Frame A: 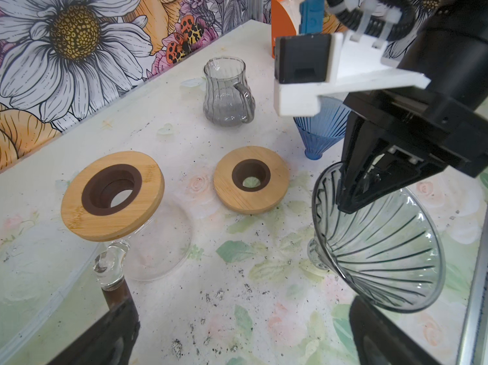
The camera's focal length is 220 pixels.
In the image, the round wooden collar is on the left.
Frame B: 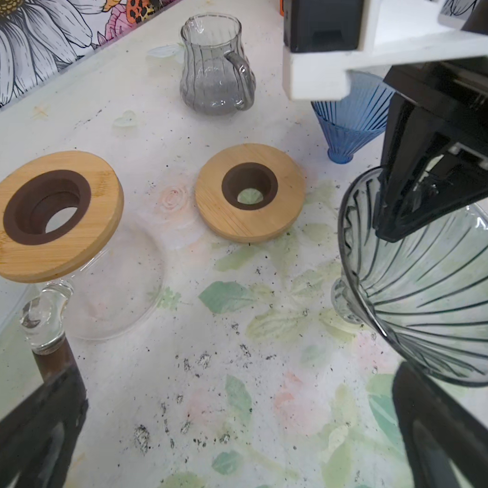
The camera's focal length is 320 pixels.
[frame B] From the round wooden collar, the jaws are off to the right as seen in the photo.
